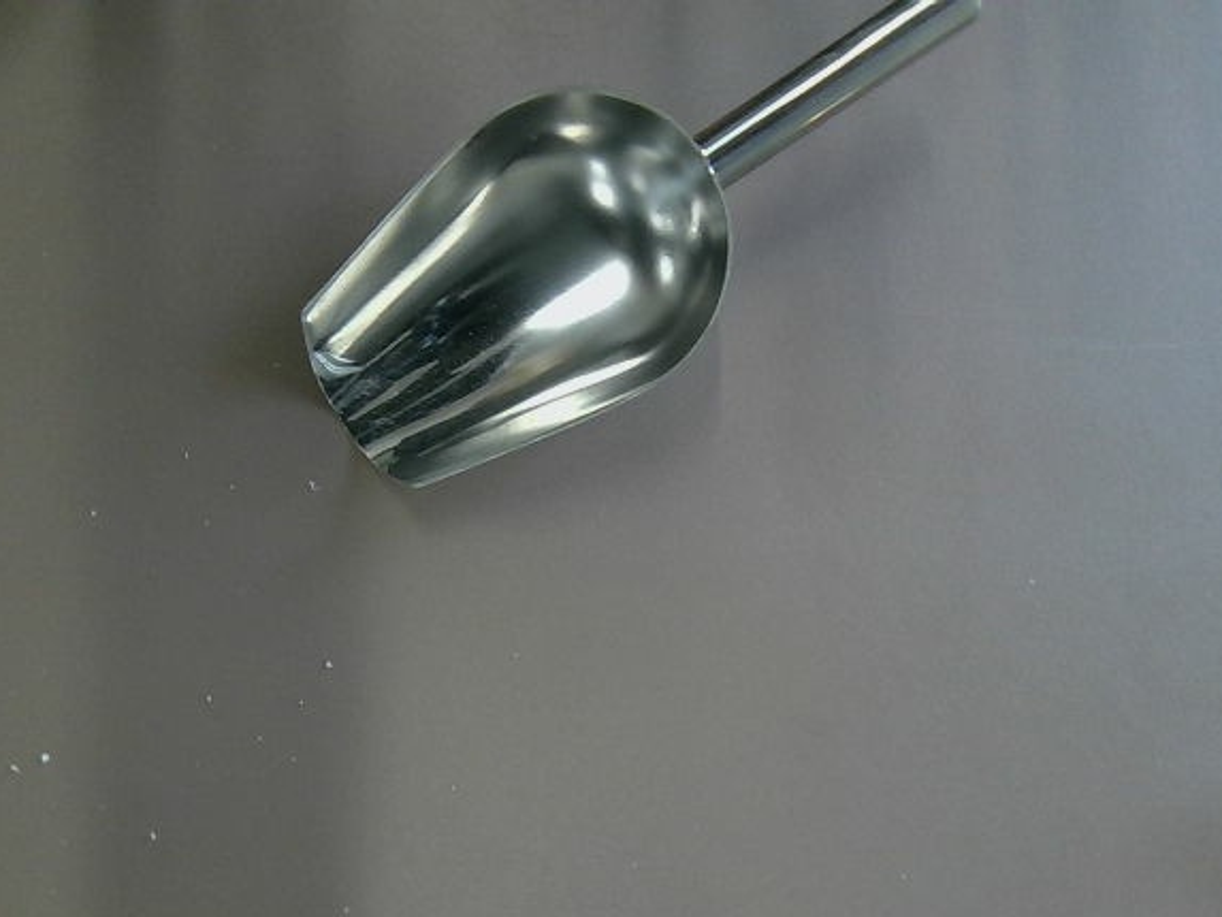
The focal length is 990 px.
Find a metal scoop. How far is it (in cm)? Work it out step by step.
Location: (521, 278)
Edges: (560, 92), (722, 288)
Size in pixels = √((722 − 560)² + (288 − 92)²) = 254 px
Physical size ≈ 7.8 cm
Distance from the camera = focal length × physical size / size in pixels = 990 × 7.8 / 254 = 30.4 cm
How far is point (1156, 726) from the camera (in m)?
0.357
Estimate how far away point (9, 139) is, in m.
0.337
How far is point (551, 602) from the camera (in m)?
0.348
